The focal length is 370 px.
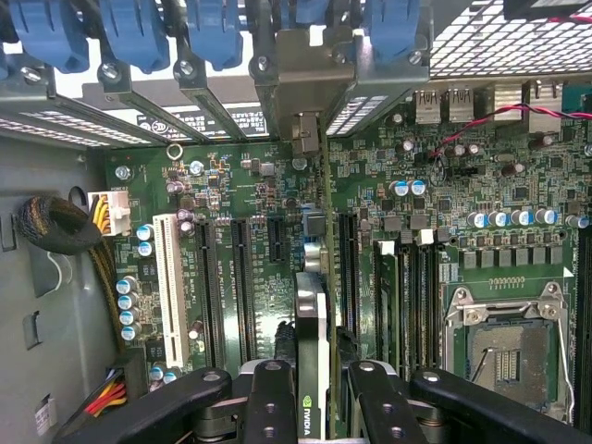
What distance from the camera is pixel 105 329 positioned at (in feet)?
0.68

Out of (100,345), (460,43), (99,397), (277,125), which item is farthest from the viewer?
(100,345)

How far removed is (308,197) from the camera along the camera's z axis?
0.21 m

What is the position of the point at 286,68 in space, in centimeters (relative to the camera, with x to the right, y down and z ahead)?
(-0.2, -4.2, 9.6)

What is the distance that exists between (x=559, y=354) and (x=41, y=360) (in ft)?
0.92

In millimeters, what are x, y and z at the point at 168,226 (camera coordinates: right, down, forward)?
(-69, 0, 198)

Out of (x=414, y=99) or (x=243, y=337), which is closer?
(x=414, y=99)

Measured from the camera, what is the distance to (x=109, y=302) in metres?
0.21

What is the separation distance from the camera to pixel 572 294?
21.9 cm

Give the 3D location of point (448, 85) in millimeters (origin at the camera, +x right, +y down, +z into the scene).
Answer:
(76, -70, 180)

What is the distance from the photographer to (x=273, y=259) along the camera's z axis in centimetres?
20.9

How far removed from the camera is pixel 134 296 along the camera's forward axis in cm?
20.9

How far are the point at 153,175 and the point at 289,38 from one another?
5.46 inches

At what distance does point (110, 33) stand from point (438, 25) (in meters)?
0.09

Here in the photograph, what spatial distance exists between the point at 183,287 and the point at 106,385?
62 mm

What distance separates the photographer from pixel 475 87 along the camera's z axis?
0.18m

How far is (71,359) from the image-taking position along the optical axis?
17.7 cm

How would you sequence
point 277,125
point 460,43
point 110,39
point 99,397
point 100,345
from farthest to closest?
point 100,345
point 99,397
point 277,125
point 460,43
point 110,39

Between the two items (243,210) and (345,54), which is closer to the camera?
(345,54)

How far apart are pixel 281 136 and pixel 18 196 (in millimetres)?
119

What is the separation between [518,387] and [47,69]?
278 mm

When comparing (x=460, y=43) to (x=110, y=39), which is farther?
(x=460, y=43)

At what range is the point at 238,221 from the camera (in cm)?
20.9
